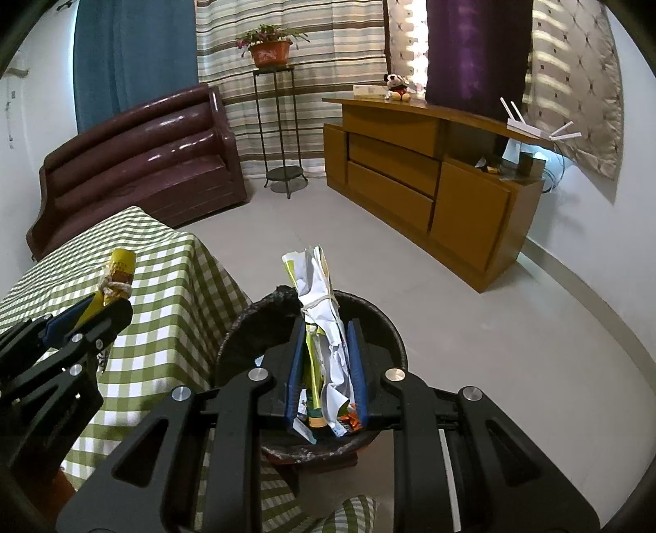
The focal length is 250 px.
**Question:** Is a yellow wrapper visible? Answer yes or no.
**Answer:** yes

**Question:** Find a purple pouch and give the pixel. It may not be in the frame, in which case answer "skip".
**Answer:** skip

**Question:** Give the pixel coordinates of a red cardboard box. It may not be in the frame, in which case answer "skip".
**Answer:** skip

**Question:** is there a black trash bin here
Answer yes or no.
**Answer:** yes

